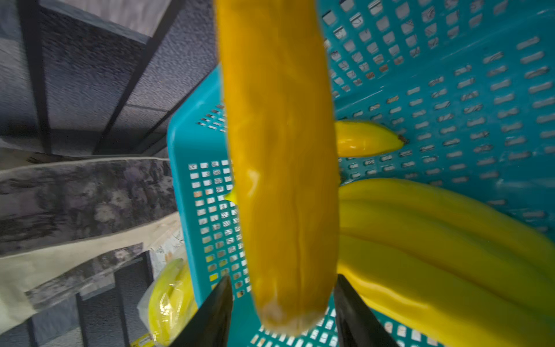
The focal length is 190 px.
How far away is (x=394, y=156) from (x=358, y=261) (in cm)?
10.5

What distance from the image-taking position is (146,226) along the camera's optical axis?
392 millimetres

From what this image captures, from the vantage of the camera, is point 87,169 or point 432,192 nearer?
point 432,192

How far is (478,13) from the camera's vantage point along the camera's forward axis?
11.9 centimetres

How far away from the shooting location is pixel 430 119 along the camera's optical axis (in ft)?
0.51

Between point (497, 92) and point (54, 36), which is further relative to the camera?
point (54, 36)

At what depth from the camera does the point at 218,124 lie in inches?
8.68

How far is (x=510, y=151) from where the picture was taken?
12.9 cm

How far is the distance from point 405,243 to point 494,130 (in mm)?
101

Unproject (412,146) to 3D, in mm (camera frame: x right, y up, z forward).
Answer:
(112, 23, 164)

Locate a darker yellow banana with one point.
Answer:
(279, 150)

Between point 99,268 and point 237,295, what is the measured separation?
352 mm

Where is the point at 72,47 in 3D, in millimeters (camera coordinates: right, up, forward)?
(-240, 138, 225)

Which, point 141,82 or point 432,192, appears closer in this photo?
point 432,192

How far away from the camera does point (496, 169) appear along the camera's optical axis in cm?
13.5

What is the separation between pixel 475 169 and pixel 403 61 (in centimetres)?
9.2

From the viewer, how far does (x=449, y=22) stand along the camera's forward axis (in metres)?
0.12

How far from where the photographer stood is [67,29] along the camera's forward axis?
20.3cm
